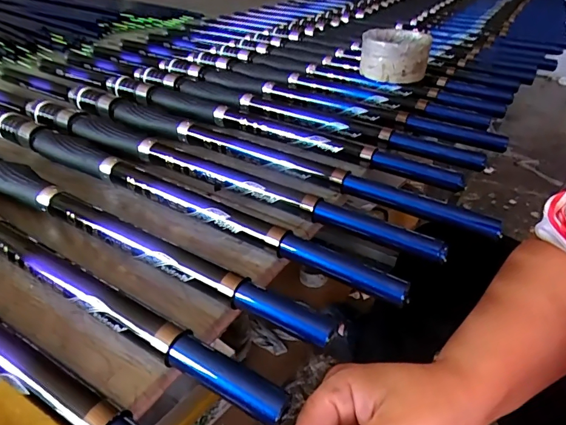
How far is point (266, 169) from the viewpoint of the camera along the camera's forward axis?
1.194ft

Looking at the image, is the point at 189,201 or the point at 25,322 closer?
the point at 25,322

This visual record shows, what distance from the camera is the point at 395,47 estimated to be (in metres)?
0.48

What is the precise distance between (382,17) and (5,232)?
87.7 centimetres

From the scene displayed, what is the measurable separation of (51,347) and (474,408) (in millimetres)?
234

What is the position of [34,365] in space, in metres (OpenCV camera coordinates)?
(-0.114, 0.071, 0.192)

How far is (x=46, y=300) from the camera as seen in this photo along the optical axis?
0.25m

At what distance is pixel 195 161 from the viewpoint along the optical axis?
0.35 metres

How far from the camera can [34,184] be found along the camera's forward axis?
31.1cm

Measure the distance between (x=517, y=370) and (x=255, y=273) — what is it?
177 millimetres

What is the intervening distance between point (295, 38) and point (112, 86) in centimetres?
33.7

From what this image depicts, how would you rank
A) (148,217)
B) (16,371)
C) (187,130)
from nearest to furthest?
(16,371)
(148,217)
(187,130)

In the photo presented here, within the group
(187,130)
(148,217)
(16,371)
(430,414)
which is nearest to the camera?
(16,371)

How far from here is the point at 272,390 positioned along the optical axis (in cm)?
18.3

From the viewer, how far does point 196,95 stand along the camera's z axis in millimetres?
478

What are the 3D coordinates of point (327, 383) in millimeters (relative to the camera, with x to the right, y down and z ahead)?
(25, 96, 234)

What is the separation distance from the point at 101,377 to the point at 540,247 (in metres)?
0.34

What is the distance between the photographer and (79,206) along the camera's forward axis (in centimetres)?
29.7

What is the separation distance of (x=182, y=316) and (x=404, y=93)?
0.39 meters

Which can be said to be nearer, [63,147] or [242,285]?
[242,285]

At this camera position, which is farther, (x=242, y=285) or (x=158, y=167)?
(x=158, y=167)

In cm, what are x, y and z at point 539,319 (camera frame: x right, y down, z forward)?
(17.7, 7.4, 28.5)

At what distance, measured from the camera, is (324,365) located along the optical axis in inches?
43.32
